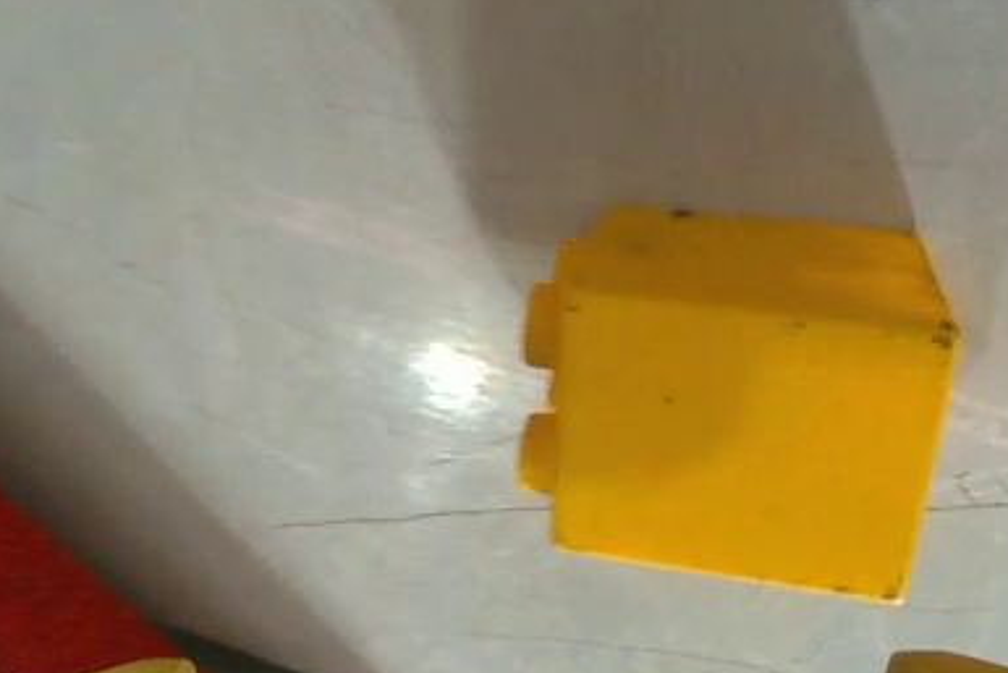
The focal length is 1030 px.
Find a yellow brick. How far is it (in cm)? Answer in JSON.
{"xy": [752, 367], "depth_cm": 10.3}
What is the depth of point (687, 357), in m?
0.104
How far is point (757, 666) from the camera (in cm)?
15.2
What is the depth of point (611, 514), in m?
0.113
